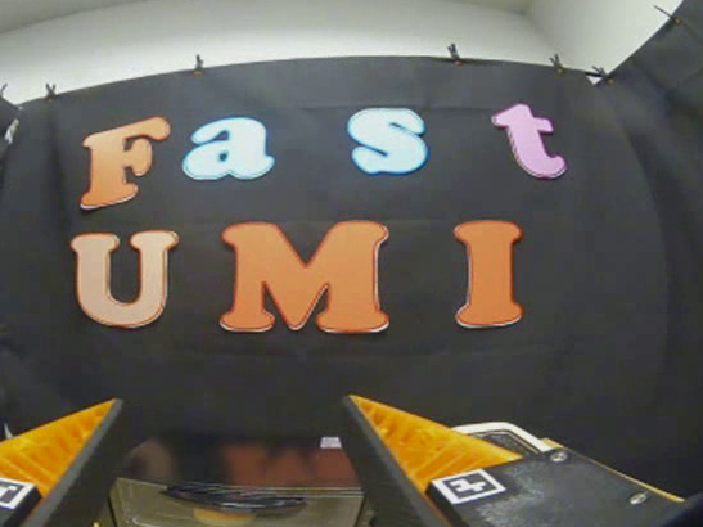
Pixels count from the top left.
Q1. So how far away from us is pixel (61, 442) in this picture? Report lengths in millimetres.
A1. 91 millimetres

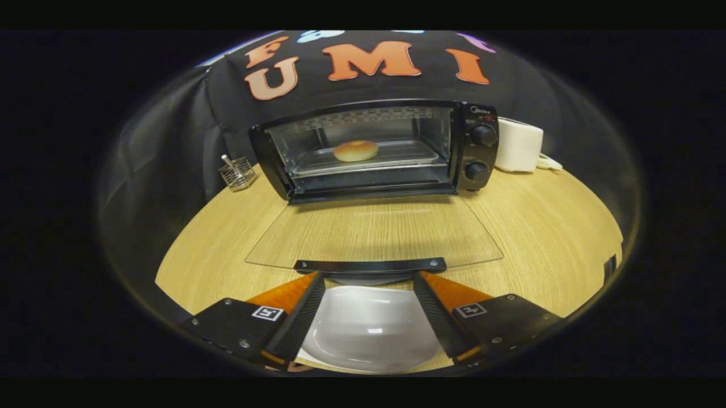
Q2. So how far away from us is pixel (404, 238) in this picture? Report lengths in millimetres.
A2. 234 millimetres

